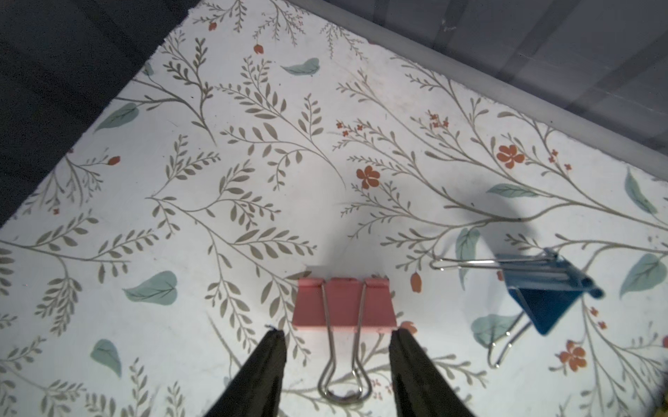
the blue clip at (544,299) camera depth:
3.6 in.
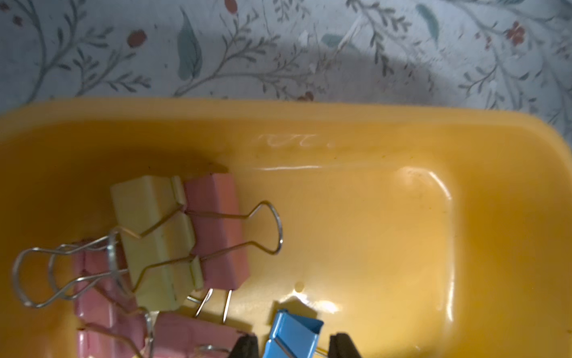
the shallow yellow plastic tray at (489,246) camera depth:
6.2 in.
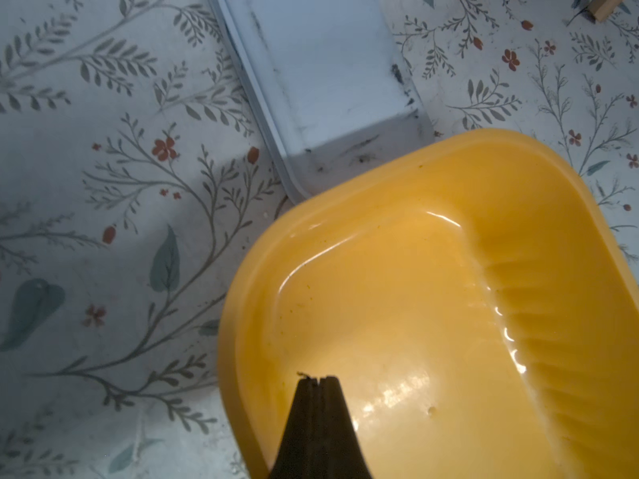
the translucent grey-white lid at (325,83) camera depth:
5.5 in.
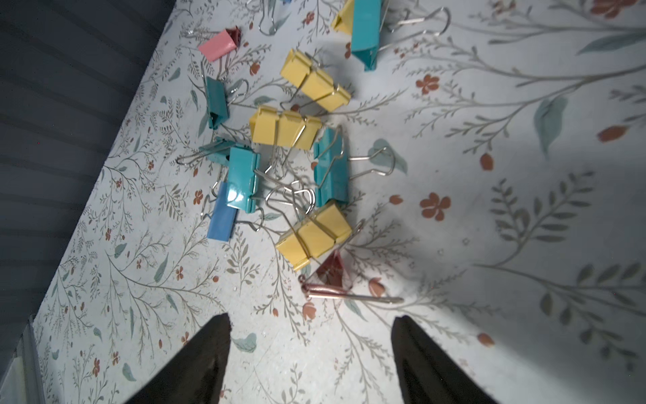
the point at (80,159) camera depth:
16.2 in.
